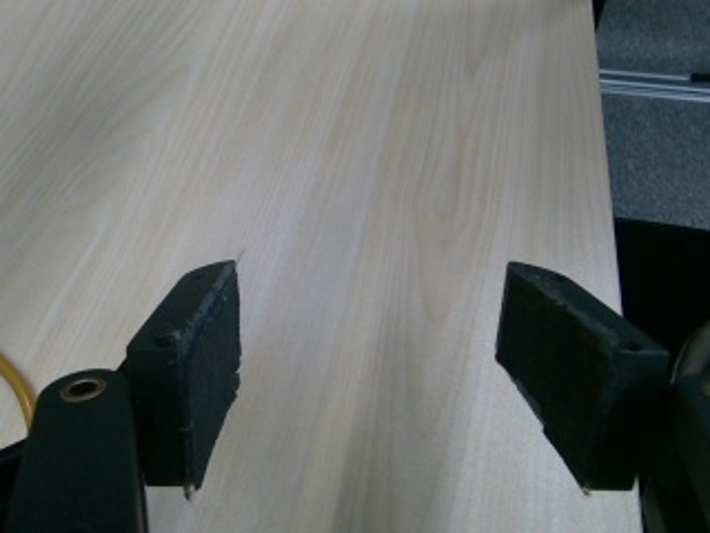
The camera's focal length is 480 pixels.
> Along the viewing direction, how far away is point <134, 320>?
7.7 inches.
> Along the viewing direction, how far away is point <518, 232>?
8.5 inches.
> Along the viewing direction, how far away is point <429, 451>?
6.6 inches.
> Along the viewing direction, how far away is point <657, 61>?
51.4 inches.
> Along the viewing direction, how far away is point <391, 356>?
7.3 inches.
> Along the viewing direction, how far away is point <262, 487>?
6.4 inches.
